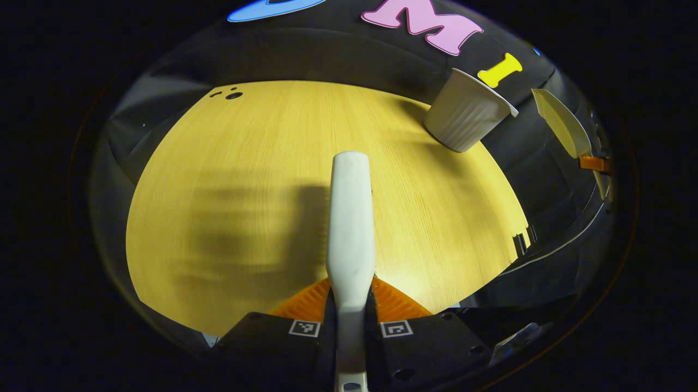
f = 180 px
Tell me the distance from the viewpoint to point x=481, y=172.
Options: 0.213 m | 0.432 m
0.432 m
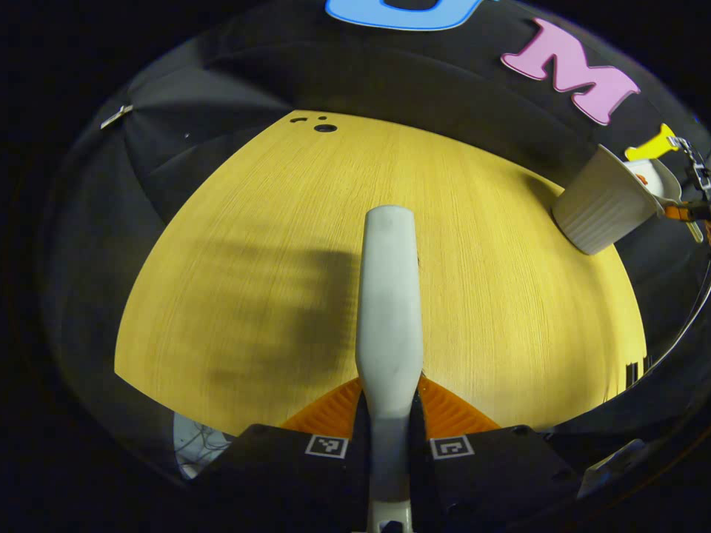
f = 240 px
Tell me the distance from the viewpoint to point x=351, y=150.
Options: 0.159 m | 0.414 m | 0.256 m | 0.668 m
0.414 m
